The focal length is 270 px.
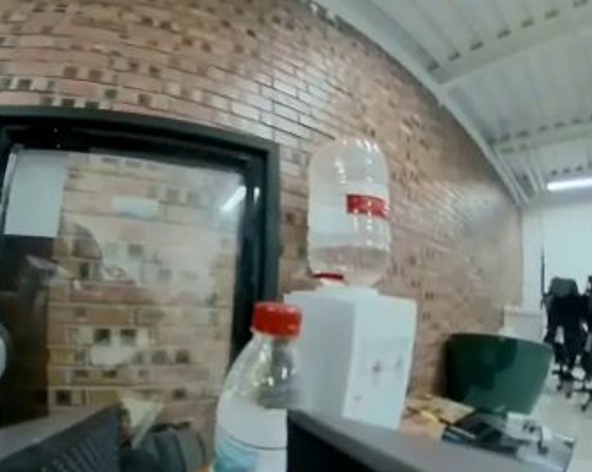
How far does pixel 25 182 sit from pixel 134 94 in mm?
641

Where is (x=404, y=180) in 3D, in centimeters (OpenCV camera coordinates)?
(59.5, -30.5, 152.9)

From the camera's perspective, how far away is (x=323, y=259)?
784mm

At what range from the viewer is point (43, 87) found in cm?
50.9

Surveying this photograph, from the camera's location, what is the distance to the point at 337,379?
600mm

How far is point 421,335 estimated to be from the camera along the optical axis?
149.3cm

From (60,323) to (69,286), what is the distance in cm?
4.5

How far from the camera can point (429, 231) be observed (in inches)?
64.65

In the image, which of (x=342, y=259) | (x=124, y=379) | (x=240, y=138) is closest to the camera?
(x=124, y=379)

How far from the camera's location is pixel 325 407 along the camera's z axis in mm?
601

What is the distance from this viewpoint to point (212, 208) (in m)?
0.329

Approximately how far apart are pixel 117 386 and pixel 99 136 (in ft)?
0.995

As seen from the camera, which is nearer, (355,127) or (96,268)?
(96,268)

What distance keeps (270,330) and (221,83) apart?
3.204ft

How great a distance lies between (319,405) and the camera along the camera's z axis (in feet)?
2.012

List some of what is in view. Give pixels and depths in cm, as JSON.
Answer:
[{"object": "bottle", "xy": [256, 427], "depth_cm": 13.4}]

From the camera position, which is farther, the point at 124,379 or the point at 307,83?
the point at 307,83

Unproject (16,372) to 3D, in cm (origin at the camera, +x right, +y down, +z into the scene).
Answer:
(-29.1, 14.2, 15.3)
